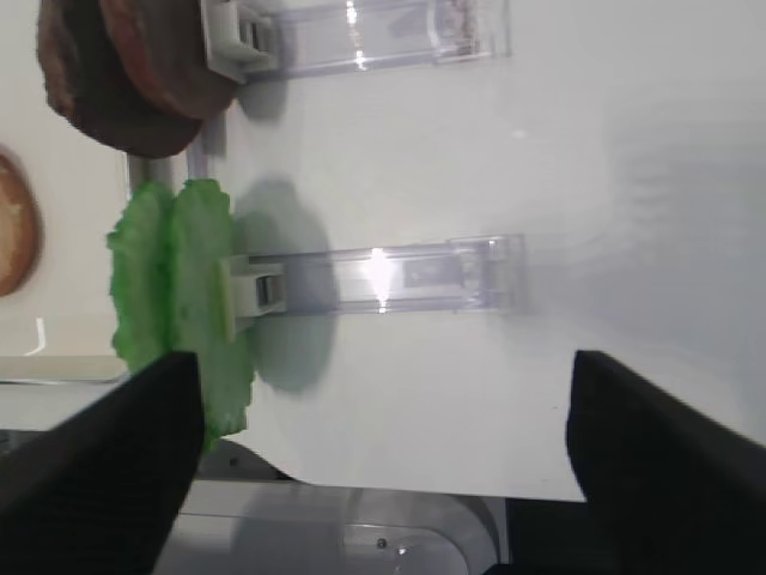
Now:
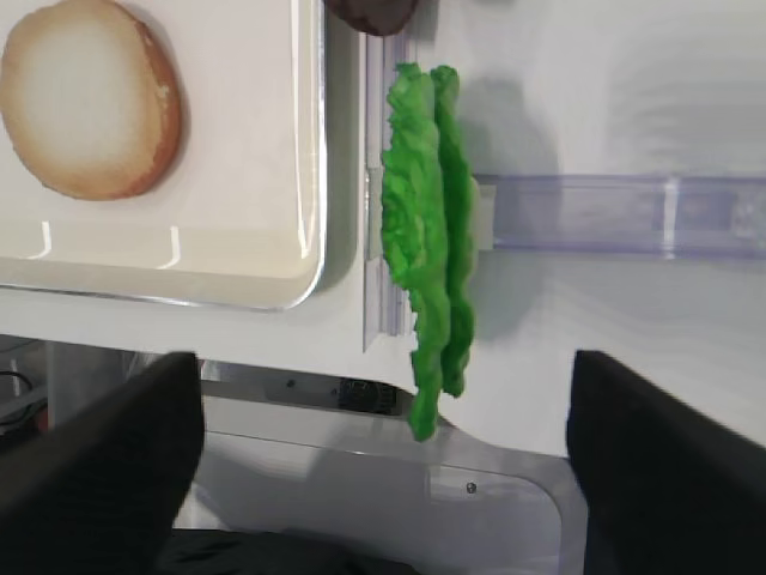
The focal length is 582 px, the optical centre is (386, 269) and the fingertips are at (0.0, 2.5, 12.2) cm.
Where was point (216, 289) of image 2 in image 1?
[70, 368]
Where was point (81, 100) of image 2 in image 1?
out of view
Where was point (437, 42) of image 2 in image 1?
[227, 156]
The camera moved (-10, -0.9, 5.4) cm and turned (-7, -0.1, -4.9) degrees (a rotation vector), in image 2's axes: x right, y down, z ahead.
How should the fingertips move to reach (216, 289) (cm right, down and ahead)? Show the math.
Same point in image 1: (70, 368)
Lens distortion: small
Corrected for the turn = (70, 368) rotated by (7, 0.1, 4.9) degrees = (70, 269)
Parallax in x = 70 - 216 = -146 px
Pixels from centre = 70 - 386 = -316 px
Depth = (focal length * move right - pixels from centre * move ahead) / parallax = (582 * (-10) - (-316) * 5.4) / (-146) = (-5820 - (-1706.4)) / (-146) = -4113.6 / (-146) = 28.2 cm
Right of the camera = (x - centre x) * depth / focal length = (216 - 386) * 28.2 / 582 = -8.2 cm
Down from the camera = (y - centre y) * depth / focal length = (289 - 269) * 28.2 / 582 = 1.0 cm
Offset = (right, down, depth) - fingertips = (-8.2, 1.0, 28.2) - (0.0, 2.5, 12.2) = (-8.2, -1.5, 16.0) cm
Between the fingers? no
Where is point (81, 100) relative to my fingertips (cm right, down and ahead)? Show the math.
Same point in image 1: out of view, so can't triangulate
Depth by eye ≈ 28.2 cm
Right of the camera ≈ -14.6 cm
Down from the camera ≈ -8.1 cm
Offset = (right, down, depth) - fingertips = (-14.6, -8.1, 28.2) - (0.0, 2.5, 12.2) = (-14.6, -10.6, 16.0) cm
Between the fingers? no
